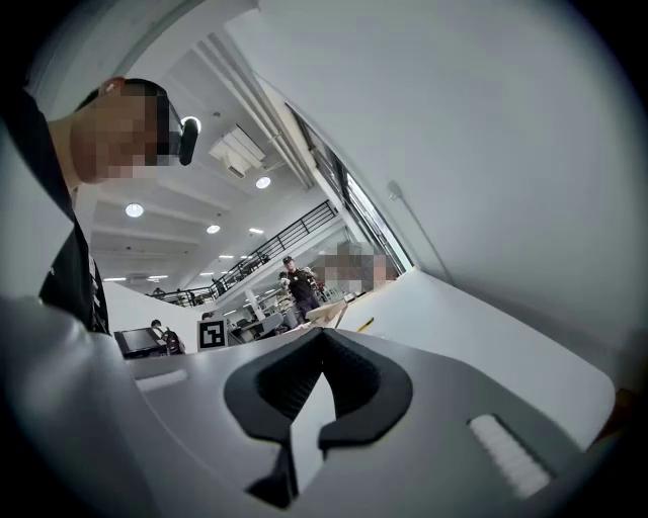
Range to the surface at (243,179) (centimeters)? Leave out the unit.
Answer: 537.0
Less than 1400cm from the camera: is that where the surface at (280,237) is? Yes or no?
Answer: Yes
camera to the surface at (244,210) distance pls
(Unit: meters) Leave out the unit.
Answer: 6.566
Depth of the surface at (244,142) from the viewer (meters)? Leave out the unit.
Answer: 3.824
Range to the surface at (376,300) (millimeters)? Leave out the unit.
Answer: 941
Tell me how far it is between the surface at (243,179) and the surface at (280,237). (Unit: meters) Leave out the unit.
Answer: 2.971
